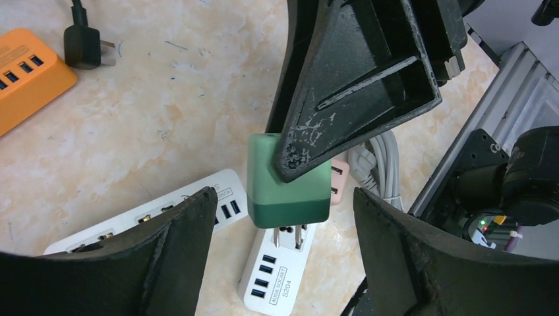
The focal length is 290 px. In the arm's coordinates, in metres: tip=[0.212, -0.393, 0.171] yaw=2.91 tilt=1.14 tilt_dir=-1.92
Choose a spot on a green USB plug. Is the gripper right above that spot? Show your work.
Green USB plug: pixel (286, 204)
Spot straight below the gripper: (284, 194)
Gap right in the image ≈ -0.001 m
Gap up in the image ≈ -0.005 m
Image right, in the arm's axes = (cos(yaw), sin(yaw)) = (cos(2.91), sin(2.91)) = (-0.973, 0.230)
Image up, in the arm's axes = (-sin(yaw), cos(yaw)) = (-0.230, -0.973)
Move = gap right × image right + gap up × image up = -0.001 × (-0.973, 0.230) + (-0.005) × (-0.230, -0.973) = (0.002, 0.005) m
Goal = tip + move = (0.212, -0.393) + (0.002, 0.005) = (0.214, -0.388) m
Distance to move = √(0.002² + 0.005²) = 0.005 m
Lined up (within 0.02 m)? 0.005 < 0.02, so yes
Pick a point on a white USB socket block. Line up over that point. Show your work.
White USB socket block: pixel (272, 274)
Spot straight below the gripper: (284, 194)
Gap right in the image ≈ 0.025 m, after correcting for the viewing angle (in raw pixels, the point is left of the landing spot)
Gap up in the image ≈ -0.057 m
Image right, in the arm's axes = (cos(yaw), sin(yaw)) = (cos(2.91), sin(2.91)) = (-0.973, 0.230)
Image up, in the arm's axes = (-sin(yaw), cos(yaw)) = (-0.230, -0.973)
Move = gap right × image right + gap up × image up = 0.025 × (-0.973, 0.230) + (-0.057) × (-0.230, -0.973) = (-0.011, 0.061) m
Goal = tip + move = (0.212, -0.393) + (-0.011, 0.061) = (0.201, -0.332) m
Distance to move = √((-0.011)² + 0.061²) = 0.062 m
Already lined up (within 0.02 m)? 0.062 ≥ 0.02, so no
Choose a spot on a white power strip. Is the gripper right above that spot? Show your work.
White power strip: pixel (224, 180)
Spot straight below the gripper: (284, 194)
Gap right in the image ≈ -0.024 m
Gap up in the image ≈ 0.027 m
Image right, in the arm's axes = (cos(yaw), sin(yaw)) = (cos(2.91), sin(2.91)) = (-0.973, 0.230)
Image up, in the arm's axes = (-sin(yaw), cos(yaw)) = (-0.230, -0.973)
Move = gap right × image right + gap up × image up = -0.024 × (-0.973, 0.230) + 0.027 × (-0.230, -0.973) = (0.017, -0.032) m
Goal = tip + move = (0.212, -0.393) + (0.017, -0.032) = (0.229, -0.425) m
Distance to move = √(0.017² + (-0.032)²) = 0.036 m
Lined up (within 0.02 m)? 0.036 ≥ 0.02, so no
